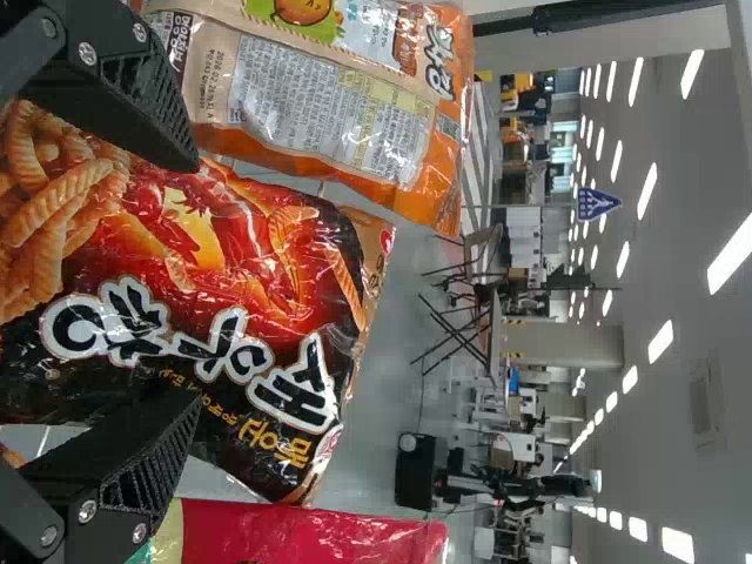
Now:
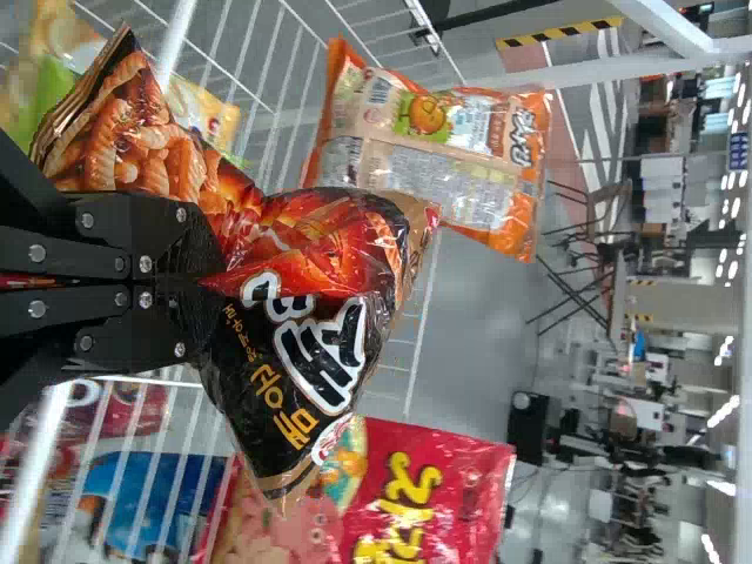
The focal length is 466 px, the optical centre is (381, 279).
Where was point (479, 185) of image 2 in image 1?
[383, 111]
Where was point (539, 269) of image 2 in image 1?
[422, 307]
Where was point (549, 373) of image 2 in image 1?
[434, 412]
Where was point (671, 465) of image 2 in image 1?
[549, 495]
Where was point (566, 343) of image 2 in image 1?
[449, 382]
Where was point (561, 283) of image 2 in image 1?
[442, 322]
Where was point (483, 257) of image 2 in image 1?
hidden
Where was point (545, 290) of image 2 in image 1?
[427, 331]
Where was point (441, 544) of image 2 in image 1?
out of view
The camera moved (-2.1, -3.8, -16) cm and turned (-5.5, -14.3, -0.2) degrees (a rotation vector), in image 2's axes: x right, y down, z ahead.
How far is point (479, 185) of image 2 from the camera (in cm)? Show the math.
In image 1: (383, 111)
Lens distortion: small
With the camera's turn undone = (383, 111) rotated by (5.5, 14.3, 0.2) degrees = (505, 52)
Parallax in y = 52 - 185 = -133 px
Pixels from centre = 52 - 279 = -227 px
Depth = (focal length * move down - pixels from centre * move ahead) / parallax = (466 * (-3.8) - (-227) * (-16)) / (-133) = (-1770.8 - 3632) / (-133) = -5402.8 / (-133) = 40.6 cm
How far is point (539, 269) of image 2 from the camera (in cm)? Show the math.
In image 1: (422, 307)
Lens distortion: small
With the camera's turn undone = (422, 307) rotated by (5.5, 14.3, 0.2) degrees = (544, 263)
Parallax in y = 263 - 269 = -6 px, too small to triangulate
Depth by eye: about 436.6 cm
